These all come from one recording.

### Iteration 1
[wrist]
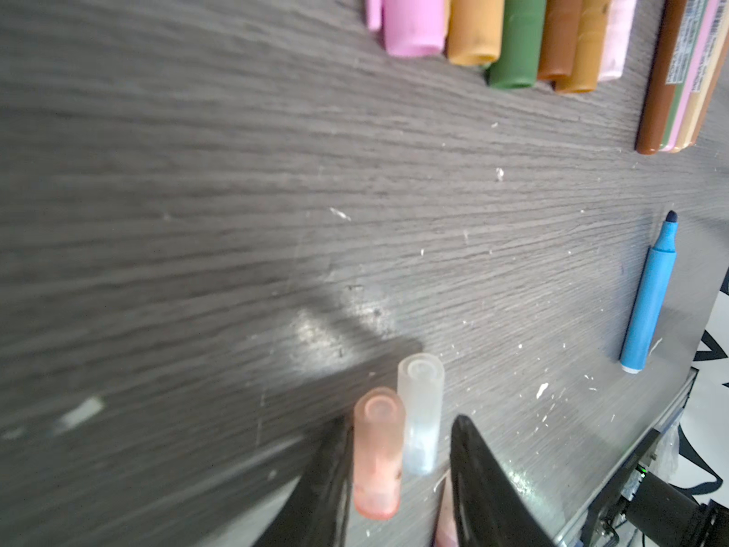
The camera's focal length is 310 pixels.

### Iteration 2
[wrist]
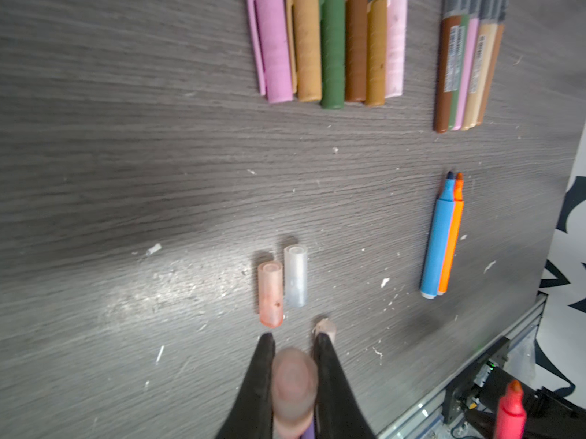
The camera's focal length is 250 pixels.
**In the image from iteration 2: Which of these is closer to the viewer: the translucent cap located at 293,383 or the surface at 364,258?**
the translucent cap located at 293,383

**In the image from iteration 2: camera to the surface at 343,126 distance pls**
roughly 16.3 centimetres

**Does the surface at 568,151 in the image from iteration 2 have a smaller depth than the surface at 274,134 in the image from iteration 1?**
no

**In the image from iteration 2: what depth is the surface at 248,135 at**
roughly 13.2 centimetres

